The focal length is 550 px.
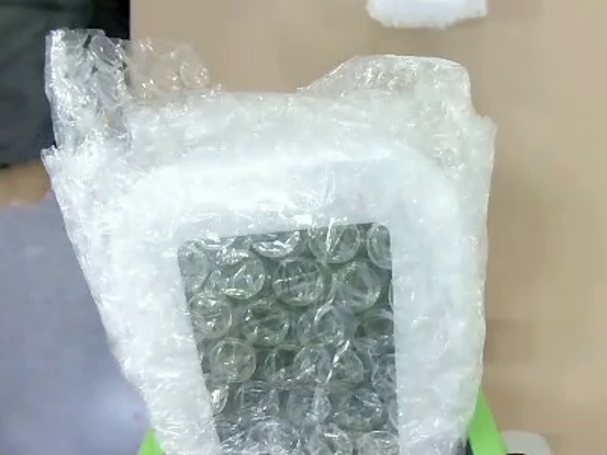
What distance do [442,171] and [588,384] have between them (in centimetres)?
49.4

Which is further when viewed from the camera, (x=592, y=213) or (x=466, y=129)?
(x=592, y=213)

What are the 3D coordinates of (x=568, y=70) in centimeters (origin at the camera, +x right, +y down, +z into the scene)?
(22.6, -13.6, 42.1)

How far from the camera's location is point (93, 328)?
5.755ft

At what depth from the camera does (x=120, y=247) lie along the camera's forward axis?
0.10m

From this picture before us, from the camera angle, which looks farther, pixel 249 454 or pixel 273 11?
pixel 273 11

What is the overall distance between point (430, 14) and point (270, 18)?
0.490 ft

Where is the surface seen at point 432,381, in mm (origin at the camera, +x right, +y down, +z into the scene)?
(25, 30, 103)

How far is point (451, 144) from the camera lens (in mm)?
99

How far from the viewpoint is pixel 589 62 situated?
1.361 feet

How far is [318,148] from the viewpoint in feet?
0.31

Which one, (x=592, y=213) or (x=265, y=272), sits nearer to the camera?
(x=265, y=272)

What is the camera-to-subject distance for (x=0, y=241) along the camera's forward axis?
5.803 feet

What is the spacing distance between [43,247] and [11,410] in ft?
2.71

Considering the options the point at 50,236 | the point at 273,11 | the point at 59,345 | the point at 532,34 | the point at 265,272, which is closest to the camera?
the point at 265,272

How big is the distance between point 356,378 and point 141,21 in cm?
48.5

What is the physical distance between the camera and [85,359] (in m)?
1.80

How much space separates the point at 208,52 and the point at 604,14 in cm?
35.8

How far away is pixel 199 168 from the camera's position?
0.305ft

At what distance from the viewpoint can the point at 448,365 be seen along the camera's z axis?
0.10 m

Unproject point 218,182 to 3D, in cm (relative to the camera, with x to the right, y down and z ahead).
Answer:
(-1.4, -0.8, 9.3)

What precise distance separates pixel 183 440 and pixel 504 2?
439 millimetres

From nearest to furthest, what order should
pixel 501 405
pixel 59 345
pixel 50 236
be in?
pixel 501 405
pixel 50 236
pixel 59 345
